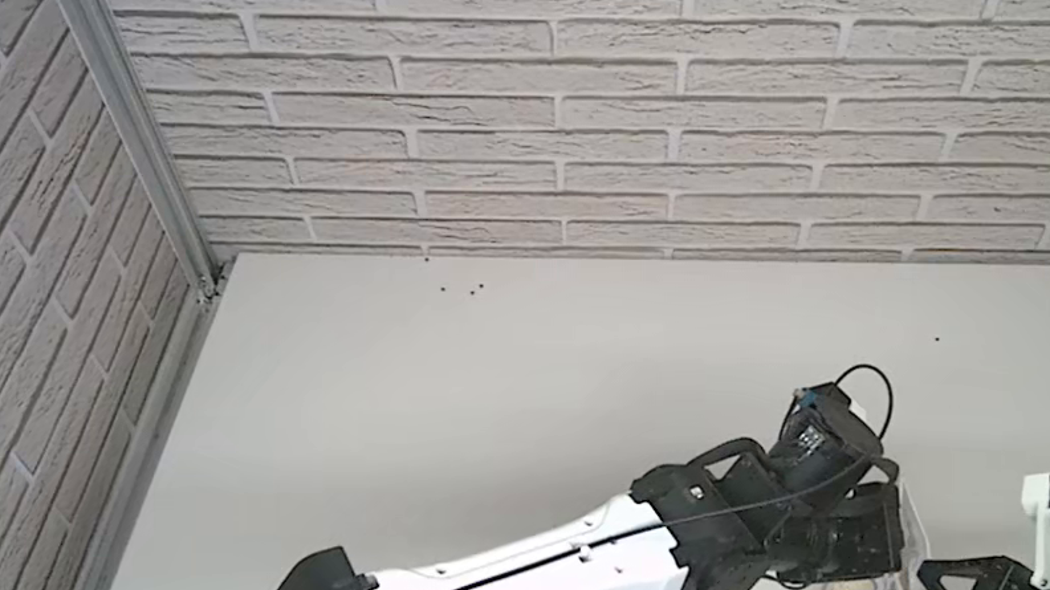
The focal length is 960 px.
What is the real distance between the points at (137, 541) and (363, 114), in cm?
51.7
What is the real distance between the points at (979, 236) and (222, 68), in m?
0.916
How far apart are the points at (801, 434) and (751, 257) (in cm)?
67.2
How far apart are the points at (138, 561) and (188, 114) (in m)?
0.495
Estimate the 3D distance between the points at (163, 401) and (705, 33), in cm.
75.9
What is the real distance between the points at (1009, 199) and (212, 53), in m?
0.939
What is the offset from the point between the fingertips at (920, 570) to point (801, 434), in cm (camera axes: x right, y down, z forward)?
-12.6, -11.9, -16.1
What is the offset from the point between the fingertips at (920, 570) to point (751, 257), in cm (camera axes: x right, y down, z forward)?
-6.5, -30.2, 48.2
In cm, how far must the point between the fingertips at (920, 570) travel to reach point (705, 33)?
58.3
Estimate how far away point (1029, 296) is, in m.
1.224
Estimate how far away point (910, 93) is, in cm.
106.4
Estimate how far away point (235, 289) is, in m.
1.233
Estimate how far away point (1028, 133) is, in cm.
110.2
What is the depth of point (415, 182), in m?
1.152
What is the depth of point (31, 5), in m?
0.907
